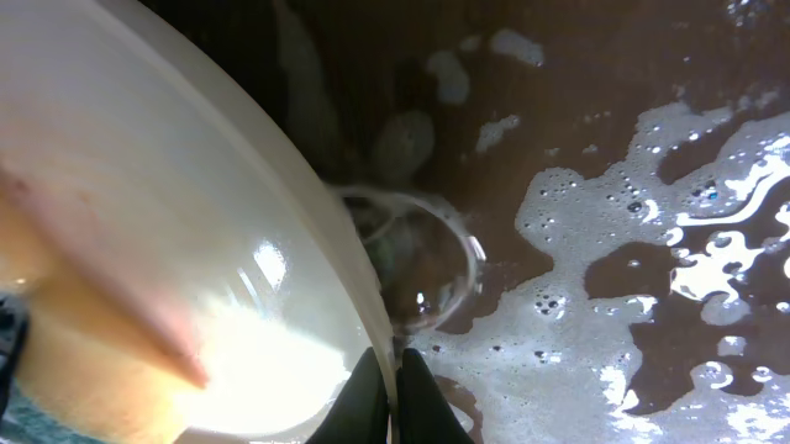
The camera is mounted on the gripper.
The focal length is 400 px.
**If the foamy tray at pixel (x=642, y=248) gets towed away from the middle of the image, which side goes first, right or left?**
Right.

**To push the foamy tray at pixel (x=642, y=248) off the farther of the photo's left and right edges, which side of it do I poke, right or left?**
Right.

